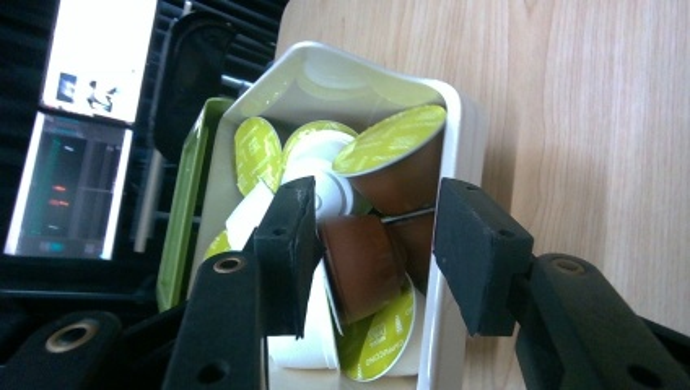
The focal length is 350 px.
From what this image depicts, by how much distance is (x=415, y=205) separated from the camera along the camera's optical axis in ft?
0.48

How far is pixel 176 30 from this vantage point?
90.1 cm

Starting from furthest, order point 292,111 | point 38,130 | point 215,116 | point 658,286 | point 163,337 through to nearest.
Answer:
point 38,130
point 215,116
point 292,111
point 658,286
point 163,337

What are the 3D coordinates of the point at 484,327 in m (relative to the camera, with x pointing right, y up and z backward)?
(0.030, -0.029, -0.077)

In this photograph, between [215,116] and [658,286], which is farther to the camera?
[215,116]

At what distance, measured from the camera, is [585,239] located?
14.0cm

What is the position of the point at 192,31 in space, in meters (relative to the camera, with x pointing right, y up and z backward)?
(-0.405, 0.437, -0.935)

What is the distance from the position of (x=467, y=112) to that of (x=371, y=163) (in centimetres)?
4.2

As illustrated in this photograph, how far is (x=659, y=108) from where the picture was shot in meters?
0.13

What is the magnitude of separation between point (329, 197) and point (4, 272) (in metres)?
1.79

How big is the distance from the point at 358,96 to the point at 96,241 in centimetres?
172.3

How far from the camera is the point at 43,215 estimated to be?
141.3cm

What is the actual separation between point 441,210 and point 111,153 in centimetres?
181.3

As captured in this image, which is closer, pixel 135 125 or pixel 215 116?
pixel 215 116

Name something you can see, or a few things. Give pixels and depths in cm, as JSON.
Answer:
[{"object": "brown coffee capsule", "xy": [358, 272], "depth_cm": 13.0}, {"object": "white tray", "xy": [454, 147], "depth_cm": 13.2}]

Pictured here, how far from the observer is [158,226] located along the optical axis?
1636 mm

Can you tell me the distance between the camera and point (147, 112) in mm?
1654

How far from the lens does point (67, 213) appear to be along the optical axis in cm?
145.4
